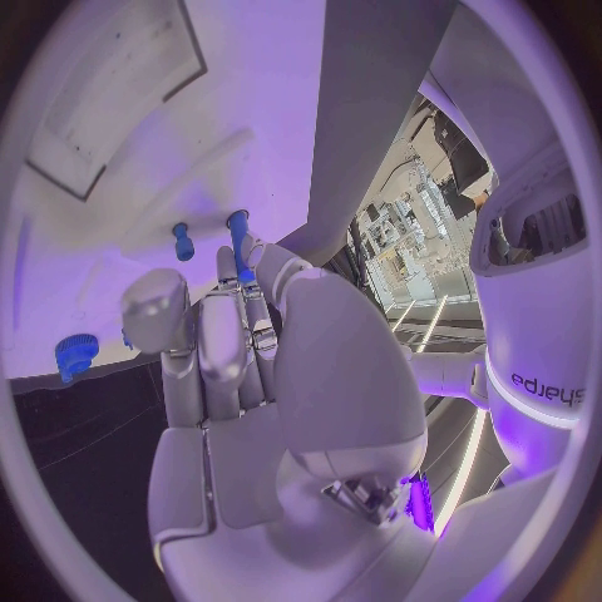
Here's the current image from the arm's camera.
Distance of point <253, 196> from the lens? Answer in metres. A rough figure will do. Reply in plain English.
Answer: I'd estimate 0.14 meters.
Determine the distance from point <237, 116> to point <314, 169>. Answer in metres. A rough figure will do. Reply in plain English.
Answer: Around 0.10 meters, point to point.
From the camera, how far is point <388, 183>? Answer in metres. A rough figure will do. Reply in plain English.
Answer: 1.96 meters, roughly.
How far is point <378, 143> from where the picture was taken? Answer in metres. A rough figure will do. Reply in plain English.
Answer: That's 0.16 meters.
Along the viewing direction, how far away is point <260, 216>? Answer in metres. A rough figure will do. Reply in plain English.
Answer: It's about 0.17 meters away.
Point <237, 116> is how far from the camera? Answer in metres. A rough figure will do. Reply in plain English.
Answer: Around 0.07 meters.
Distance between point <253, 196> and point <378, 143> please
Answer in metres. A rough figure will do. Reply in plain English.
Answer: Roughly 0.17 meters.
